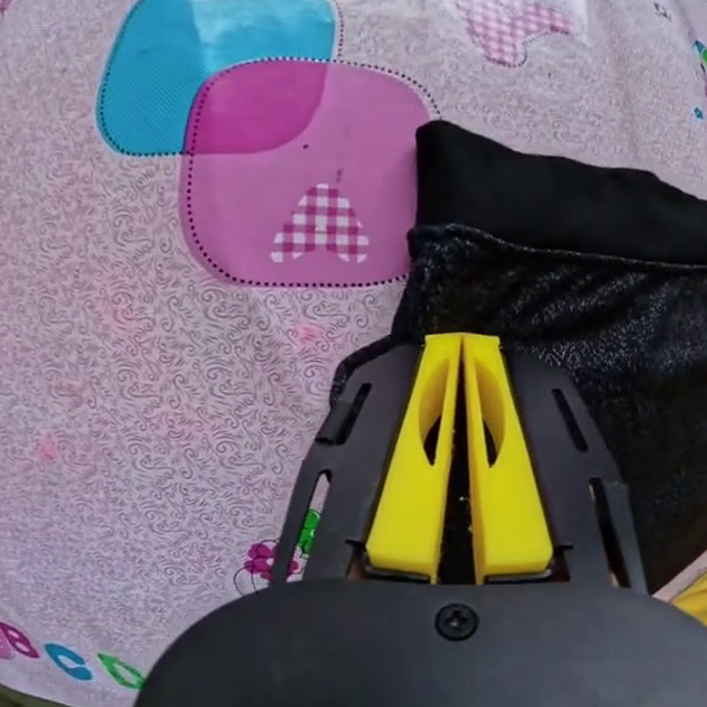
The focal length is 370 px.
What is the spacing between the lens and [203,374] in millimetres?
147

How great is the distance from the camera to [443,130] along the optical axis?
5.16 inches

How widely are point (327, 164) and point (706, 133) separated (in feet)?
0.991

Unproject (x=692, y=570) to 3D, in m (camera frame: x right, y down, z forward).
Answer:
(0.327, 0.235, 0.223)

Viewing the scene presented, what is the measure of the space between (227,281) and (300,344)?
0.038 m

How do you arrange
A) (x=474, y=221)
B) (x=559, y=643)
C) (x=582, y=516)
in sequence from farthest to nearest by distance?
(x=474, y=221)
(x=582, y=516)
(x=559, y=643)

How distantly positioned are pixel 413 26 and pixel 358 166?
0.274 ft

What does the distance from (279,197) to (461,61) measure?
11.2 cm

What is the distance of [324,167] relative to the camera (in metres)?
0.141

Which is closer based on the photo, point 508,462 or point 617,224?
point 508,462

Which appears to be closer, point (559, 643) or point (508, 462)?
point (559, 643)

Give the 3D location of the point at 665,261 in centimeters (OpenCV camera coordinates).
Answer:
(17.0, -5.3, 14.8)

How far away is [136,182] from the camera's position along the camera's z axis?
132 mm

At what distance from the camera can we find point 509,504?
0.066 metres

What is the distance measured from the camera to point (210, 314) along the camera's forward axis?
14.4cm

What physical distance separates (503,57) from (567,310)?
0.138 metres

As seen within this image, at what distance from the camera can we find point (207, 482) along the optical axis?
0.152 metres

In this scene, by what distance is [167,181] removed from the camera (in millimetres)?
134

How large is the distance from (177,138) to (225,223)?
44 millimetres

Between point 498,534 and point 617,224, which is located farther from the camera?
point 617,224

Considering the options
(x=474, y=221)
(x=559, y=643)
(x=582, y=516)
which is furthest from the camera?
(x=474, y=221)

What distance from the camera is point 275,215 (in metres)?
0.142

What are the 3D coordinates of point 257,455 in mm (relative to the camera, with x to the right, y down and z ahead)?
(-42, 42, 154)
